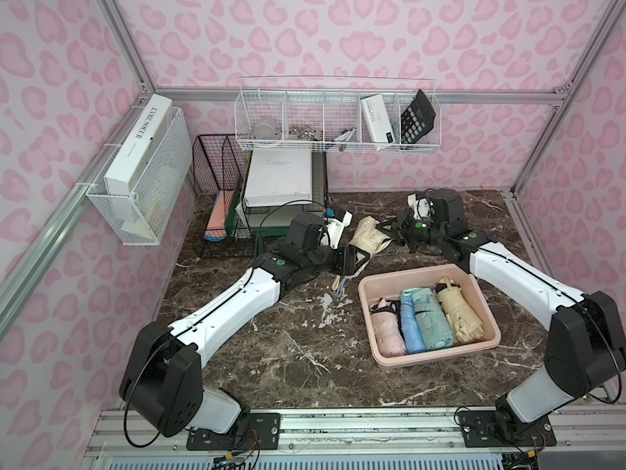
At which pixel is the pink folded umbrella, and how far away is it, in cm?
(390, 335), 81.6 cm
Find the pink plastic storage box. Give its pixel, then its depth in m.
(420, 313), 0.824 m
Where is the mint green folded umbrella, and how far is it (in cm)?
(435, 331), 76.8 cm
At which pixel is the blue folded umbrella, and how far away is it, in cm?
(414, 343), 79.3 cm
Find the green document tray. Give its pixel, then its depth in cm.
(265, 221), 69.6 cm
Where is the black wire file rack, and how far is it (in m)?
(231, 215), 1.076 m
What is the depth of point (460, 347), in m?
0.728
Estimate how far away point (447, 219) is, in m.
0.669
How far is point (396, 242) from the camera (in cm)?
78.2
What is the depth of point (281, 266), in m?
0.605
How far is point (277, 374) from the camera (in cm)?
83.2
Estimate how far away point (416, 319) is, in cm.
82.5
